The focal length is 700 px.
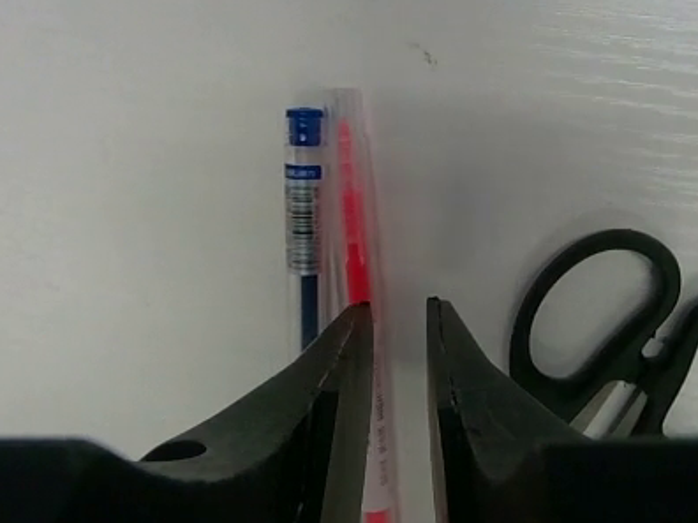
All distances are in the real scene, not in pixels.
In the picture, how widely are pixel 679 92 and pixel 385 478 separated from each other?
111mm

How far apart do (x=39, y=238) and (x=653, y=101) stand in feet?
0.502

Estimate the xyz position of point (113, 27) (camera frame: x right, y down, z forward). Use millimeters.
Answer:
(-54, -55, 165)

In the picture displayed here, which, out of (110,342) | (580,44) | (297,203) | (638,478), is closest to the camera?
(638,478)

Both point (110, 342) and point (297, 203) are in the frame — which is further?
point (110, 342)

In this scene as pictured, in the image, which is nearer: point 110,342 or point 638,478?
point 638,478

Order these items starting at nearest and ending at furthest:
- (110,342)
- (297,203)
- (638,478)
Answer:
(638,478)
(297,203)
(110,342)

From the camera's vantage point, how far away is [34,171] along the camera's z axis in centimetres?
18.3

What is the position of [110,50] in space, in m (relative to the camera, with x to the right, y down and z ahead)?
(-0.056, -0.050, 0.167)

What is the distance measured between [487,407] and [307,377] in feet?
0.091

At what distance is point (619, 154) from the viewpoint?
13.9 centimetres

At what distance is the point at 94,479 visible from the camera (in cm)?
3.5

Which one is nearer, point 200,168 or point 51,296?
point 200,168

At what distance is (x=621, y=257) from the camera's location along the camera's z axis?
0.472 ft

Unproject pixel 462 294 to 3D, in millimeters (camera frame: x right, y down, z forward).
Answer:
(26, 8, 158)

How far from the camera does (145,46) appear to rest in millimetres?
164

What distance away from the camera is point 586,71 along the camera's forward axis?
0.136 meters

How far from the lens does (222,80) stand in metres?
0.161

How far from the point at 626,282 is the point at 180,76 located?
0.363 ft

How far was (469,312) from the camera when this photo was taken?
15.8 centimetres

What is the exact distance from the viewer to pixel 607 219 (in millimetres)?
143

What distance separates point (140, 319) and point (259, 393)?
0.097 m

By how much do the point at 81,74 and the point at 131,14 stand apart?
0.79 inches
